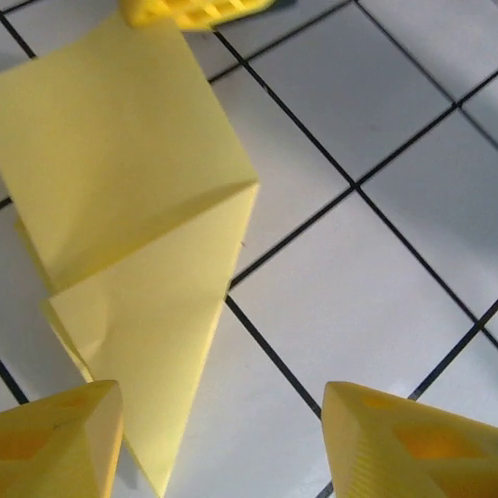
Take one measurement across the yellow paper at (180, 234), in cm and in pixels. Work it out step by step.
True span ≈ 9.5 cm
Endpoints: (49, 299), (253, 198)
Span in the image = √((253 − 49)² + (299 − 198)²) = 228 px
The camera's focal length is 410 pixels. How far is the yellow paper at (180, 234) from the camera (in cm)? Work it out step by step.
Distance = focal length × true span / span in the image = 410 × 9.5 / 228 = 17.1 cm
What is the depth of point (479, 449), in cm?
6.3
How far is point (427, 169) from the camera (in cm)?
24.4
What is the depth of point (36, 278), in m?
0.192
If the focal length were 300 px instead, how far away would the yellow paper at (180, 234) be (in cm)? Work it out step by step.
Distance = focal length × true span / span in the image = 300 × 9.5 / 228 = 12.5 cm
